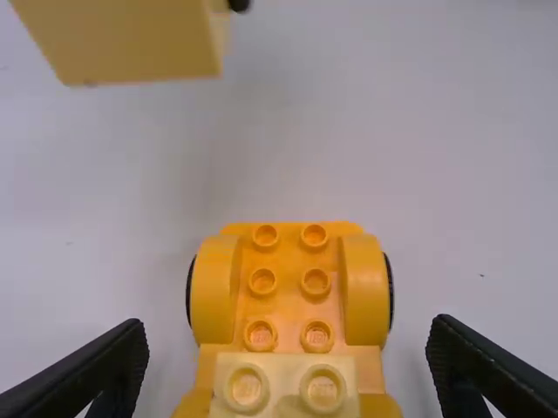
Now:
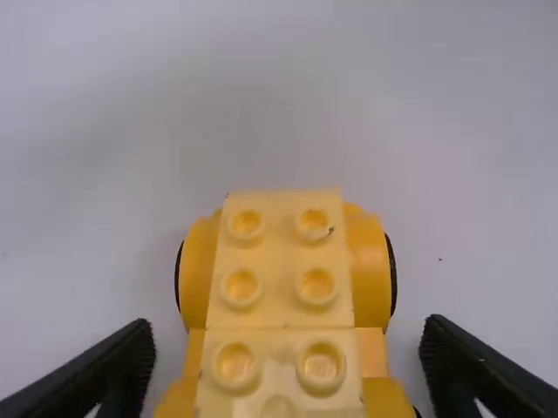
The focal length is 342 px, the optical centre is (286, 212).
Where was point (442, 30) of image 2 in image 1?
[488, 39]
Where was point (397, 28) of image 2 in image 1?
[441, 35]
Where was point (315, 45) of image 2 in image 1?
[359, 49]
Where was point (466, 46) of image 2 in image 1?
[512, 59]
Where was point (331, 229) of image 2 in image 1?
moved
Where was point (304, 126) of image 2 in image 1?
[348, 134]
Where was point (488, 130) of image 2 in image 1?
[532, 149]
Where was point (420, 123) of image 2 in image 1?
[463, 137]
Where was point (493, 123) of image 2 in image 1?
[537, 142]
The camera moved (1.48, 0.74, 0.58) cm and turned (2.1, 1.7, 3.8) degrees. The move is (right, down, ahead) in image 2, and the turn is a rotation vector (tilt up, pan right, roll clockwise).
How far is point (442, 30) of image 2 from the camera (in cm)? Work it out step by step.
In image 1: (488, 39)
Lens distortion: small
Without the rotation = (488, 39) rotated by (-2.1, -1.7, -3.8) degrees = (460, 45)
Shift in x = 460 - 442 = 18 px
Pixels from centre = 460 - 286 = 174 px
Depth = (focal length × move right - pixels from centre × move ahead) / shift = (342 × 1.48 - 174 × 0.58) / 18 = (506.16 - 100.92) / 18 = 405.24 / 18 = 22.5 cm
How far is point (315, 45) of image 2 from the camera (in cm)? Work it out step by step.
In image 1: (359, 49)
Lens distortion: small
Without the rotation = (359, 49) rotated by (-2.1, -1.7, -3.8) degrees = (337, 61)
Shift in x = 337 - 315 = 22 px
Pixels from centre = 337 - 286 = 51 px
Depth = (focal length × move right - pixels from centre × move ahead) / shift = (342 × 1.48 - 51 × 0.58) / 22 = (506.16 - 29.58) / 22 = 476.58 / 22 = 21.7 cm
